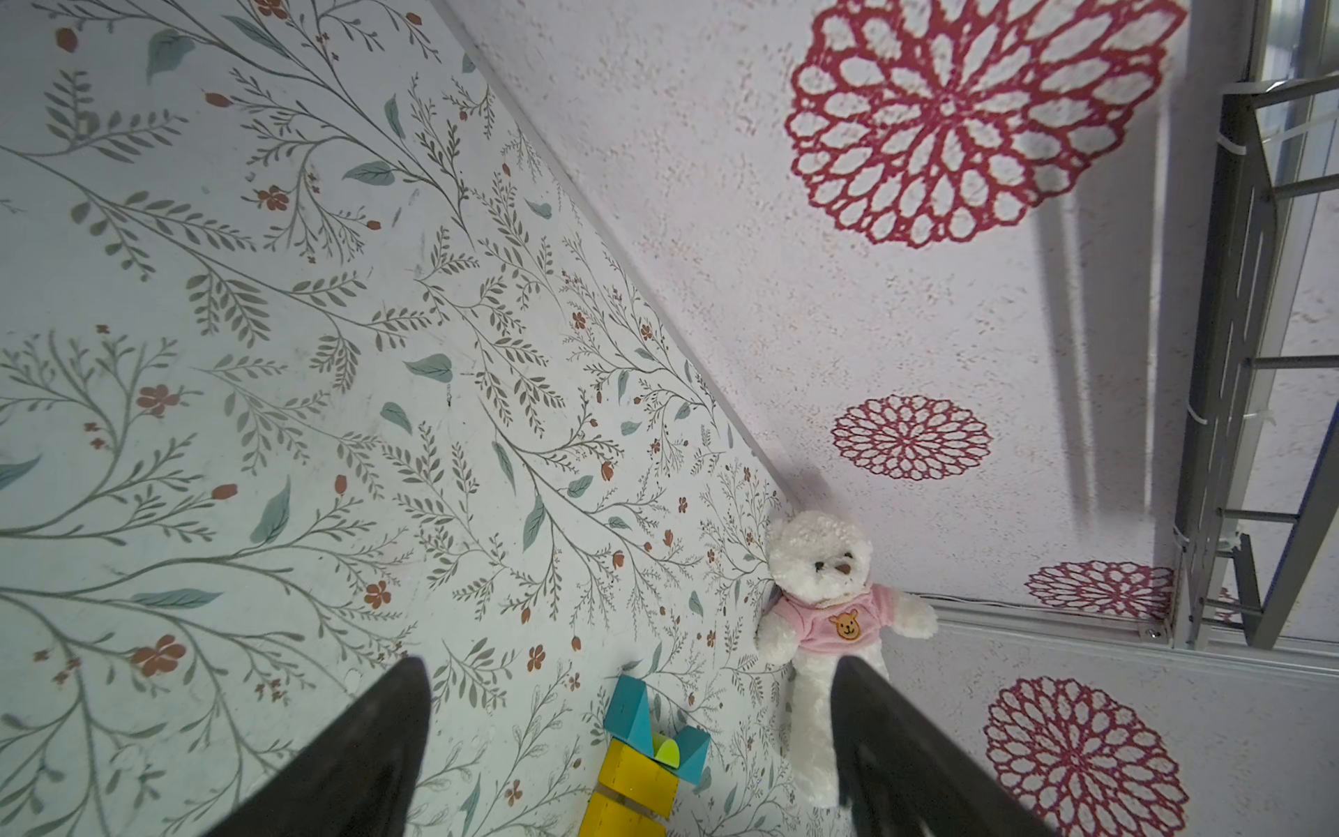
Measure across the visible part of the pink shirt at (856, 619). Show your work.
Actual span ~ 13.1 cm
Edge pixels: (792, 626), (892, 616)
Apparent span = sqrt((892 - 792)**2 + (626 - 616)**2) = 100 px
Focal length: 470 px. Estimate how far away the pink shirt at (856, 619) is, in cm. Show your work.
Distance from the camera = focal length * actual span / apparent span = 470 * 13.1 / 100 = 61.6 cm
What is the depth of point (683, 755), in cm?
42.7
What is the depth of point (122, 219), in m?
0.214
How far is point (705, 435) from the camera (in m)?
0.550
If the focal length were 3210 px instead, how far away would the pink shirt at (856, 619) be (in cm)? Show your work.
Distance from the camera = focal length * actual span / apparent span = 3210 * 13.1 / 100 = 420.5 cm
